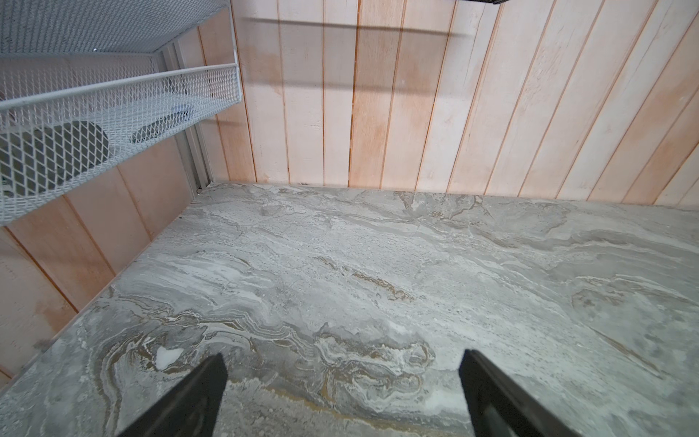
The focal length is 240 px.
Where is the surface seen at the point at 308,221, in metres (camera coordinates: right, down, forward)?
(-0.051, -0.003, 0.360)

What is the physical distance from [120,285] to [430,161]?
1.589 feet

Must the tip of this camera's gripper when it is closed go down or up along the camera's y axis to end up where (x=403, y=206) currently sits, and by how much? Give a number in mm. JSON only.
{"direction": "up", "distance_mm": 76}

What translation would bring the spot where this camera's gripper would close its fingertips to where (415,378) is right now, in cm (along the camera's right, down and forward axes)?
(5.8, 6.7, 10.2)

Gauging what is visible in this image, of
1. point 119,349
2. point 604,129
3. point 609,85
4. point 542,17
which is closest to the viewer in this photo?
point 119,349

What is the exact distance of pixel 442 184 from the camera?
0.487m

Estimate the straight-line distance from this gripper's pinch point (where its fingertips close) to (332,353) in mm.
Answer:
128

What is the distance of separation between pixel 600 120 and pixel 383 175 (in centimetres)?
38.3

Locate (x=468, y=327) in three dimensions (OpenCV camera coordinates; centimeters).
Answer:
(12.0, 9.3, 23.5)

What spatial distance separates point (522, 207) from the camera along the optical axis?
0.417m

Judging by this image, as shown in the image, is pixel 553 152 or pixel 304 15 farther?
pixel 553 152

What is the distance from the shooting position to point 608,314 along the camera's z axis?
0.835 feet

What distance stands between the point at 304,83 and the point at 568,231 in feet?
1.531

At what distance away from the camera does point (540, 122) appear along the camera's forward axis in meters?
0.431

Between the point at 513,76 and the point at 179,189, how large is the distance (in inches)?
22.41

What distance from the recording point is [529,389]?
0.194 m

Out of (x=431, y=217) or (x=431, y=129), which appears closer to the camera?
(x=431, y=217)

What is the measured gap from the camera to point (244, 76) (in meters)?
0.409

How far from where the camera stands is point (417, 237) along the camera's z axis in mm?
342

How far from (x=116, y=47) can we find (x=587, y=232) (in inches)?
26.48

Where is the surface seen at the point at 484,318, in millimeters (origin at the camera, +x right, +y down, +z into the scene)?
(142, 88, 245)

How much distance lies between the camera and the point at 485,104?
41.8 cm

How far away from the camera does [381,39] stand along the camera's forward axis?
378 millimetres

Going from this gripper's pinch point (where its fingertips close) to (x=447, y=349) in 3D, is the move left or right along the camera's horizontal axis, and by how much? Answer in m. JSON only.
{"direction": "right", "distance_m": 0.093}

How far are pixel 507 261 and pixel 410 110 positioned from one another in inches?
10.71

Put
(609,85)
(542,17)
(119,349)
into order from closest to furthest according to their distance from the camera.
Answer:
(119,349), (542,17), (609,85)
